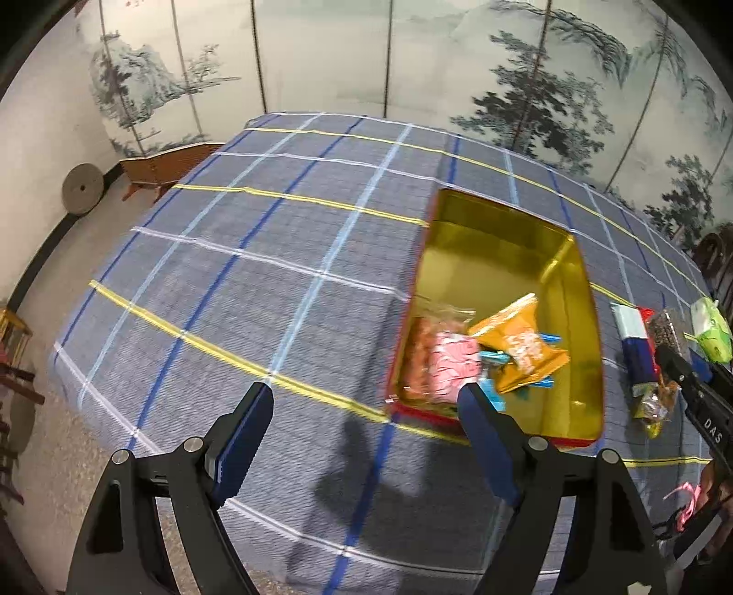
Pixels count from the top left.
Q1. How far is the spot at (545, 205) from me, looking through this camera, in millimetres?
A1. Maybe 366 millimetres.

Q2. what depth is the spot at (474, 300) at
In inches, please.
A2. Roughly 10 inches from the viewpoint.

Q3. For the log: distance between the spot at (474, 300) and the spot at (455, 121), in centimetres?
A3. About 90 centimetres apart.

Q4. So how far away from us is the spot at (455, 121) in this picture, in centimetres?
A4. That's 81 centimetres.

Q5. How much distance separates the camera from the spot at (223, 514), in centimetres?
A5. It's about 15 centimetres away.

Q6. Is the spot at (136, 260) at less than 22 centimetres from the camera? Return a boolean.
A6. False

